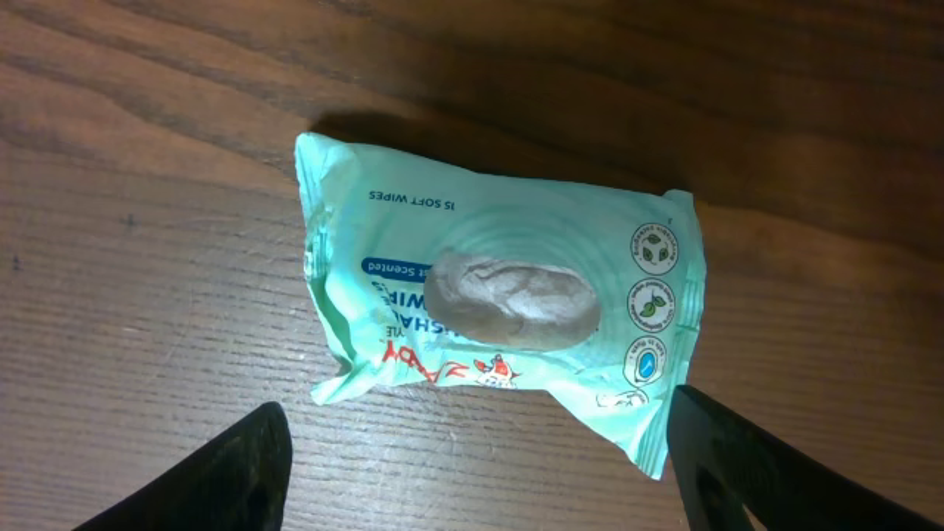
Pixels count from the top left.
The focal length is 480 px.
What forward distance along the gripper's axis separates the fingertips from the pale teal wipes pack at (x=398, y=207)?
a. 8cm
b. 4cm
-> b
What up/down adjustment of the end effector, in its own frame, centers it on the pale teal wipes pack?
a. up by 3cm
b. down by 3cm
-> a
